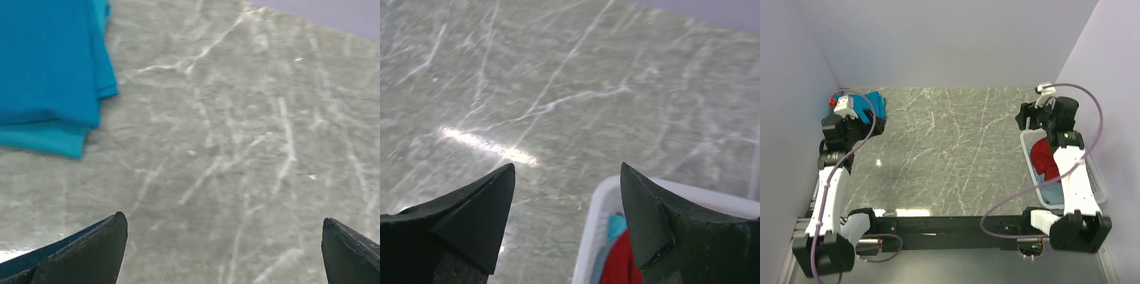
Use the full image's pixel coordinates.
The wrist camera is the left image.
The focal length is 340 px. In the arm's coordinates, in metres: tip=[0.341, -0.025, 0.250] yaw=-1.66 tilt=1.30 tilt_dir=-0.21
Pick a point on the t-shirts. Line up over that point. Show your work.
T-shirts: at (21, 52)
Going straight down, the gripper lands at: (139, 280)
Error right in the image ≈ -0.145 m
Error up in the image ≈ 0.200 m
Image right, in the arm's axes = (cos(yaw), sin(yaw)) = (cos(-1.66), sin(-1.66)) = (-0.089, -0.996)
Image up, in the arm's axes = (-sin(yaw), cos(yaw)) = (0.996, -0.089)
Move = error right × image right + error up × image up = -0.145 × (-0.089, -0.996) + 0.200 × (0.996, -0.089) = (0.212, 0.127) m
New position = tip + move = (0.341, -0.025) + (0.212, 0.127) = (0.553, 0.102) m
Distance to move = √(0.212² + 0.127²) = 0.247 m
Lined up already (within 0.02 m)? 0.247 ≥ 0.02, so no
